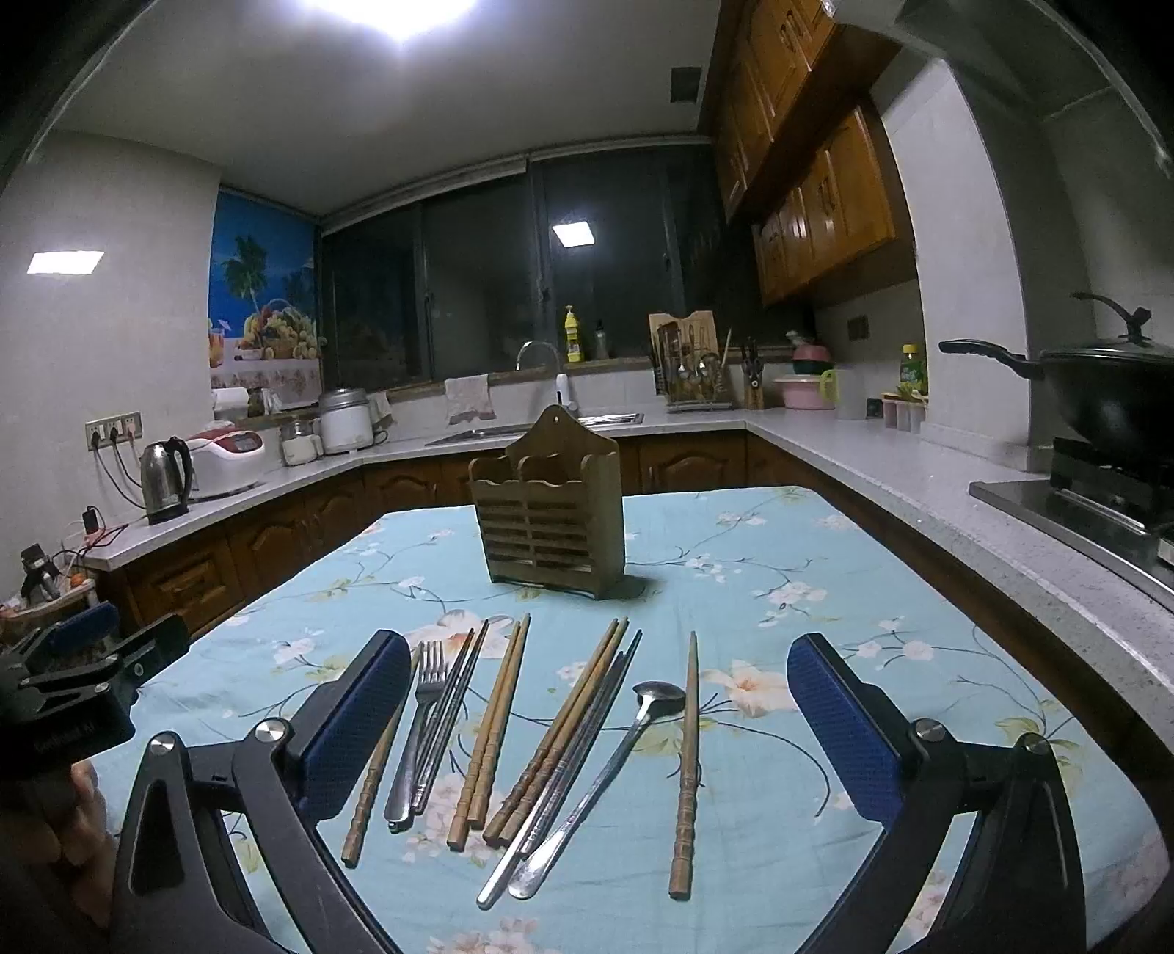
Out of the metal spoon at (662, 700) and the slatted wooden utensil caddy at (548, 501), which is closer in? It looks like the metal spoon is nearer.
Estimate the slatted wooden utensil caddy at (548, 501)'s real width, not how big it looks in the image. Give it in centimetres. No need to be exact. Around 16 cm across.
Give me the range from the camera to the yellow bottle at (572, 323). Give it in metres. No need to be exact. Looks like 1.91 m.
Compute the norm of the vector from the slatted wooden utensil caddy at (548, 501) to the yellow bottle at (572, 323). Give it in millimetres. Just about 1681 mm.
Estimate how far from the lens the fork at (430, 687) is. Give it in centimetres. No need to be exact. I'd say 31 cm.
